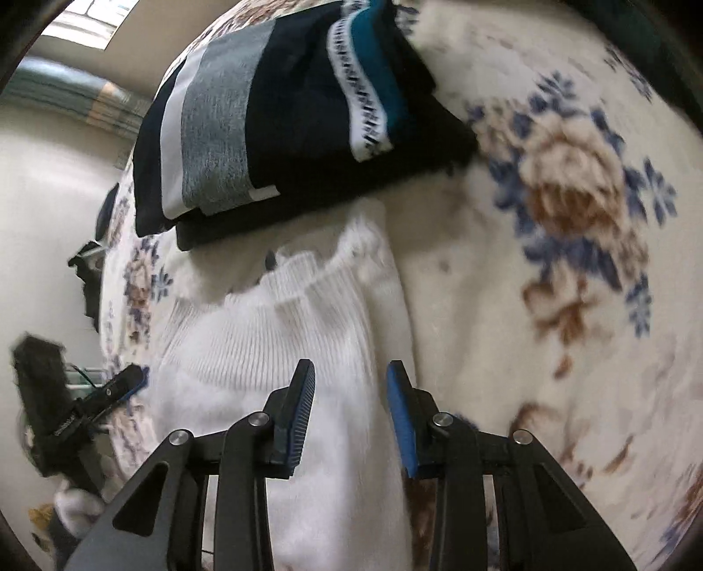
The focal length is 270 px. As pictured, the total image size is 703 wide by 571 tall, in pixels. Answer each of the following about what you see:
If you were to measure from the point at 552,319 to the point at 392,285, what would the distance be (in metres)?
0.114

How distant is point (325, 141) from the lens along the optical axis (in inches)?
5.87

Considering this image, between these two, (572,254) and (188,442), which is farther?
(572,254)

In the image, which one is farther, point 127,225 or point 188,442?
point 127,225

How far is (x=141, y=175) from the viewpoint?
19.1 centimetres

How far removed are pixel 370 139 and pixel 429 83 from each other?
57mm

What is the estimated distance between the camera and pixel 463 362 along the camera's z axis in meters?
0.164

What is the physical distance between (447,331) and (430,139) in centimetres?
13.6

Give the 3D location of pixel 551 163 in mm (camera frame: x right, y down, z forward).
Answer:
(154, -101, 137)

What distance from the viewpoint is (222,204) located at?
20.3cm

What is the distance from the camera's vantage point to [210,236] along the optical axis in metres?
0.262

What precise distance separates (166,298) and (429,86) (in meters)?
0.405

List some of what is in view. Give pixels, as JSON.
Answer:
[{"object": "white knit garment", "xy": [273, 352]}]

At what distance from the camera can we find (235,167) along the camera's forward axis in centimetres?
16.8

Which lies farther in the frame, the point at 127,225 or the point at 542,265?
the point at 127,225

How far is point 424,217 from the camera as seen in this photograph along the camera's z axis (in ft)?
0.602

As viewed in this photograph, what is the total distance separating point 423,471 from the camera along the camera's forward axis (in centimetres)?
6.1

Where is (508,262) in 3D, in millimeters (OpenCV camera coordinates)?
(109, -24, 156)
